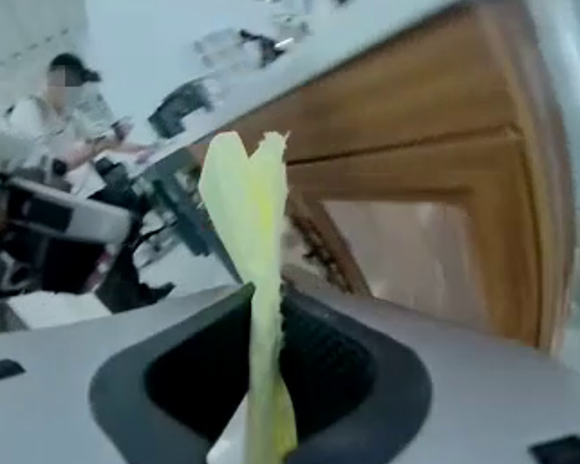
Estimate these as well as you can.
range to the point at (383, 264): 31.5cm
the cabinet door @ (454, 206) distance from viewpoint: 18.7cm
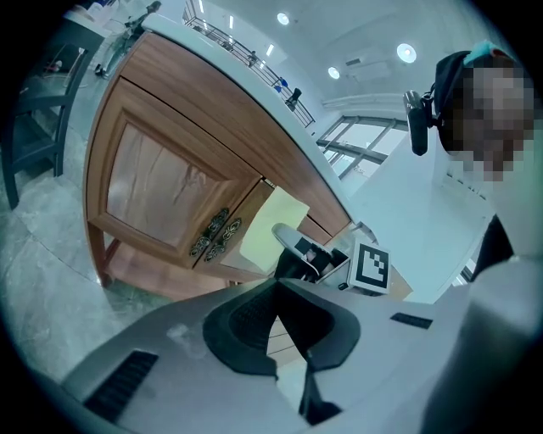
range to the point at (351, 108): 374.5cm
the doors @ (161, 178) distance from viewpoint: 15.8cm
